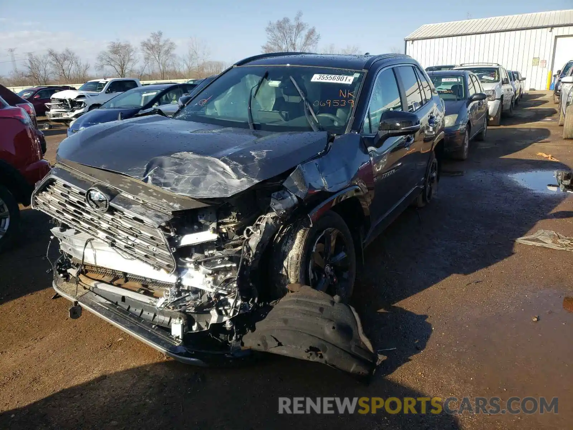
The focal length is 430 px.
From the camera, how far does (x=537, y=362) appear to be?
2957 mm

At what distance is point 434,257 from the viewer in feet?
15.3

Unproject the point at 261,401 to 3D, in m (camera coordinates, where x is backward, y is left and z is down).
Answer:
(-2.61, 0.15, 1.12)

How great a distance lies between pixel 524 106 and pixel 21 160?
71.7ft

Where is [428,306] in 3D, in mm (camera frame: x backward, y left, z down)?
(-3686, -1208, 778)

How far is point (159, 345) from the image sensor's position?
2543 millimetres

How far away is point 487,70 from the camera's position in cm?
1423

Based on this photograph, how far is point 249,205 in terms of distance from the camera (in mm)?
2639

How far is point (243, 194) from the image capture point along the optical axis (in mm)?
2572

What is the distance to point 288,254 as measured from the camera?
2723mm

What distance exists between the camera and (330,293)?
3232mm

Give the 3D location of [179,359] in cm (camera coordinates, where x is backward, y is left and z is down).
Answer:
(-252, 62, 84)

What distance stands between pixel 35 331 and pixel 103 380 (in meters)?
1.00

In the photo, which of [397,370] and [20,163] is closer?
[397,370]

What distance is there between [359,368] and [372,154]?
1.82 m

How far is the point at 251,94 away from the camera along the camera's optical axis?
3949 mm

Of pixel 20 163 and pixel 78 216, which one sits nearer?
pixel 78 216

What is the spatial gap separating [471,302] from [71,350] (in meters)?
3.23

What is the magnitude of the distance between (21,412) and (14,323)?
1207 mm

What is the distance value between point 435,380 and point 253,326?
4.07ft

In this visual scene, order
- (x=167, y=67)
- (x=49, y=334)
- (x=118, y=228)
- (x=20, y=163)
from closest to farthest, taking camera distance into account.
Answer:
(x=118, y=228) < (x=49, y=334) < (x=20, y=163) < (x=167, y=67)

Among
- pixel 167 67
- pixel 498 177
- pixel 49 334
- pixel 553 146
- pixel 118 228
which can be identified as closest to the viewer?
pixel 118 228
